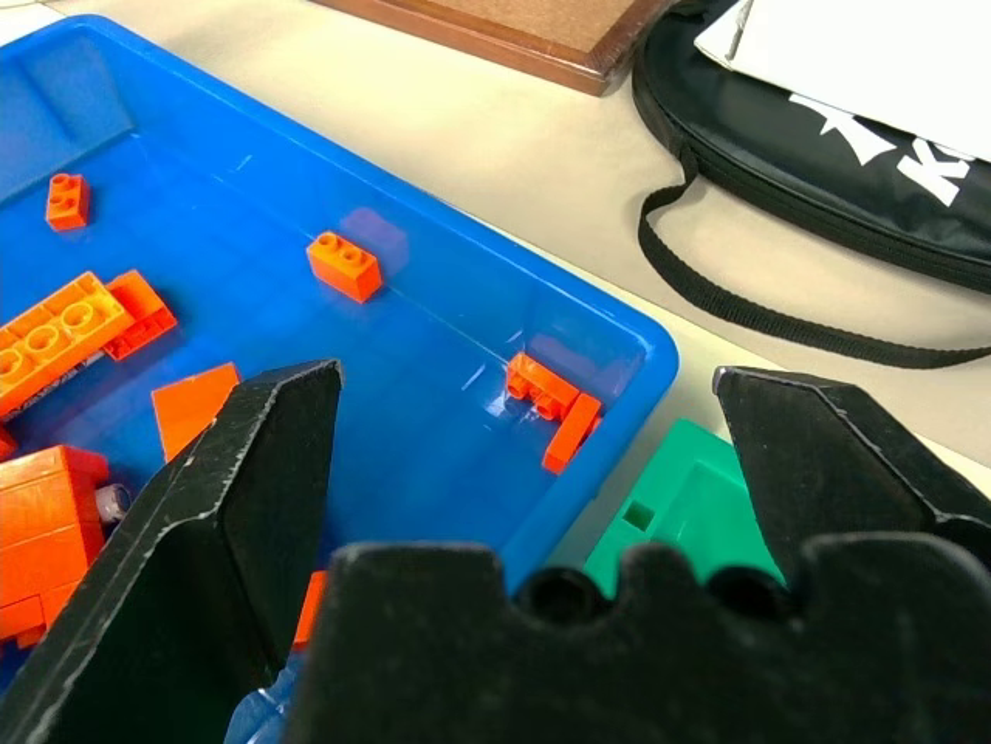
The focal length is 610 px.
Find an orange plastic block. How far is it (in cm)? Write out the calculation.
Position in the image: (346, 267)
Endpoints: (310, 246), (378, 286)
Apparent size = √((378 - 310)² + (286 - 246)²) = 79 px
Actual size ≈ 3.3 cm
Depth = focal length · actual size / apparent size = 610 · 3.3 / 79 = 25.5 cm
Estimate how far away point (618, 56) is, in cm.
37.2
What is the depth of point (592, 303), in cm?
19.5
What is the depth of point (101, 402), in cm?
23.4
